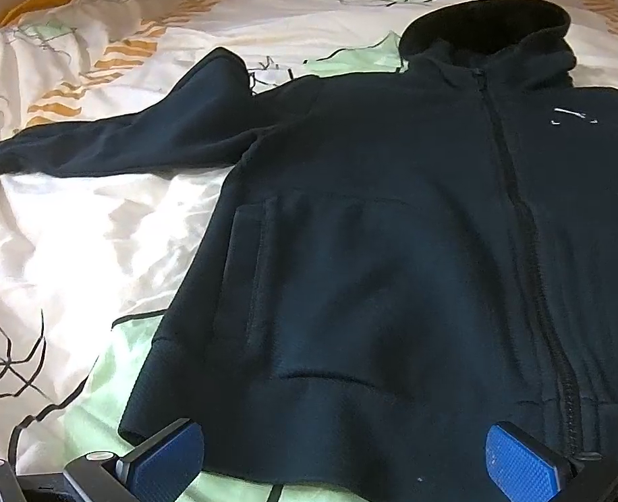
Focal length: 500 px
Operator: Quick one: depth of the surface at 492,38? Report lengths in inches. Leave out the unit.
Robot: 22.8
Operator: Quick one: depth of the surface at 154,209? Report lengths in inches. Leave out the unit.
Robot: 14.6
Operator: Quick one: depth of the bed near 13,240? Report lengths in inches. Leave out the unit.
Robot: 13.8
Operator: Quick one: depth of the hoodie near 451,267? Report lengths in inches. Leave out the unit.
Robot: 11.0
